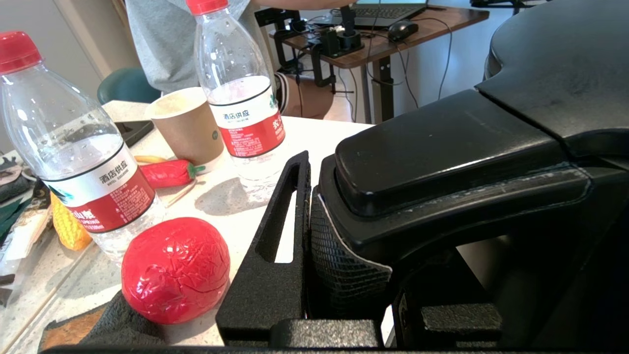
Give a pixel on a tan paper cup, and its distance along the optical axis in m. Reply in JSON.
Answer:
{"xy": [186, 128], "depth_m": 0.379}

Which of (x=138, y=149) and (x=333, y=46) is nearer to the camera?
(x=138, y=149)

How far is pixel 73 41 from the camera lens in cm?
142.8

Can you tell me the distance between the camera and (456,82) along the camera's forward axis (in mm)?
1471

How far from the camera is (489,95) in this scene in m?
0.08

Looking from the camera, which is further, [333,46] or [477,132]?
[333,46]

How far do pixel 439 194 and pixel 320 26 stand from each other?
3.726 feet

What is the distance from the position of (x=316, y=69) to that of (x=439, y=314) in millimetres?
941

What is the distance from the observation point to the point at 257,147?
315 millimetres

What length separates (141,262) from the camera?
22.4 cm

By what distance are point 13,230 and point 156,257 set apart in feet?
0.79

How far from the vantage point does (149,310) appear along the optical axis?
22.5 centimetres

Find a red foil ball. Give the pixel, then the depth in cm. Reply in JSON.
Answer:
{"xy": [175, 270], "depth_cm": 22.3}

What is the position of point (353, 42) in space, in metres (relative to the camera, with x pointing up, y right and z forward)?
(0.392, 0.106, 0.892)

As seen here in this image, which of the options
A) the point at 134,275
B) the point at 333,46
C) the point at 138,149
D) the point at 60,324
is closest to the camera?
the point at 134,275

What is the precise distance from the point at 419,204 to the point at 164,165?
1.272 ft

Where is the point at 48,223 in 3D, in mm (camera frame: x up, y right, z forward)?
(-47, -305, 361)

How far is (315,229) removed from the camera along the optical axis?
8.6 centimetres

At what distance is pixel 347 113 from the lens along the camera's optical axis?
5.336ft
